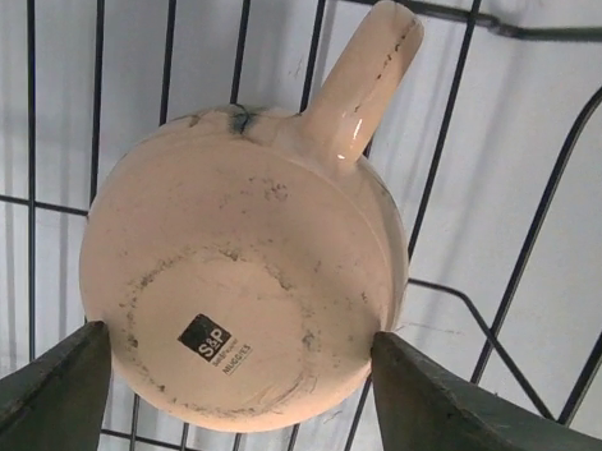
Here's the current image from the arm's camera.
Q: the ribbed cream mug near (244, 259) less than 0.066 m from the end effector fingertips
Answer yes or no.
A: yes
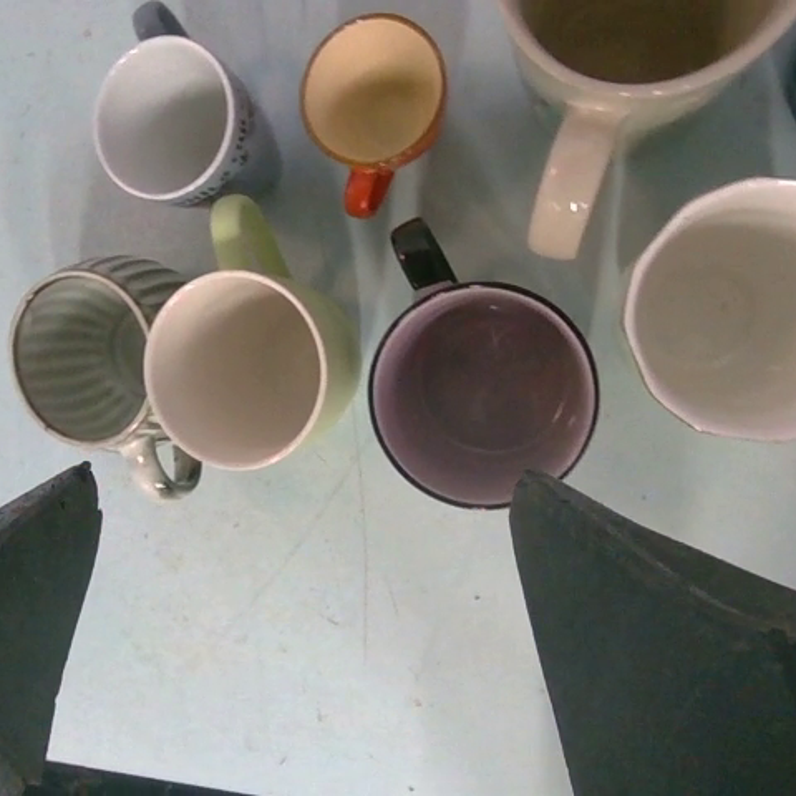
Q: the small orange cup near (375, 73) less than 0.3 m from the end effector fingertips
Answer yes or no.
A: yes
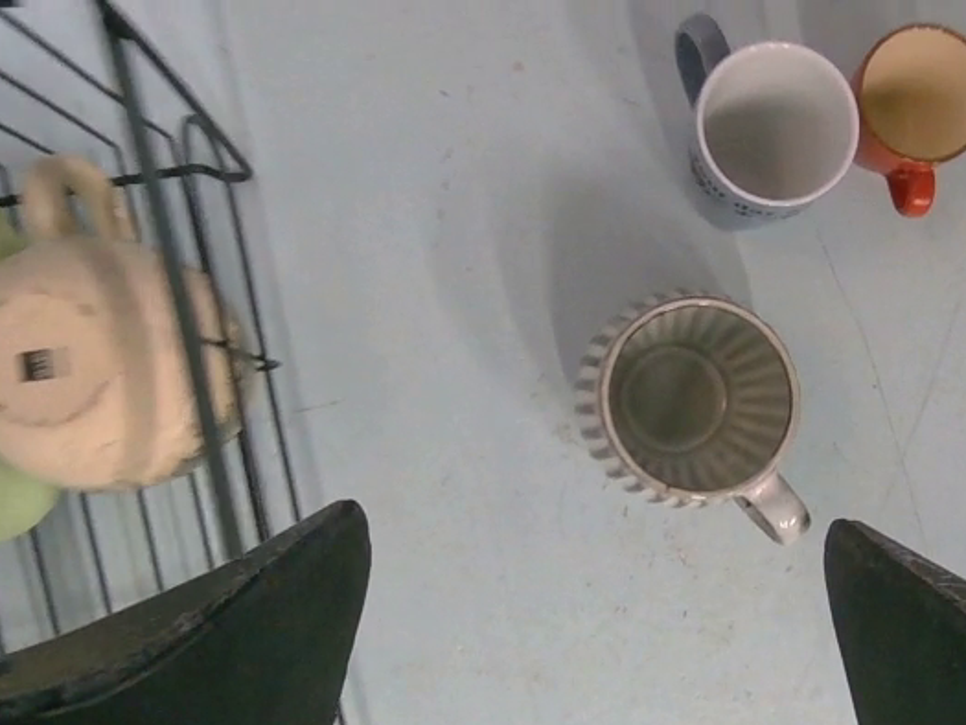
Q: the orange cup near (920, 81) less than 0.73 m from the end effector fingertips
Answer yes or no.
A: yes
